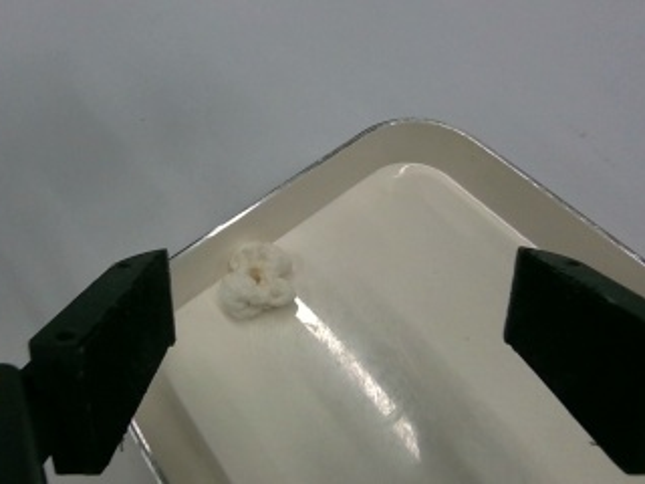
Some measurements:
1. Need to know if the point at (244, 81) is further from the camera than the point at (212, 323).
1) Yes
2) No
1
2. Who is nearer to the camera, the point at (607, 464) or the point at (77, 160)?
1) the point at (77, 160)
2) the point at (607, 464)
2
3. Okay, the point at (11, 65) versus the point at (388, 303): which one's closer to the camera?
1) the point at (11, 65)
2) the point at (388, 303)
2
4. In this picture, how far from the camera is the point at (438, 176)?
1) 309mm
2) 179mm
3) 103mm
2
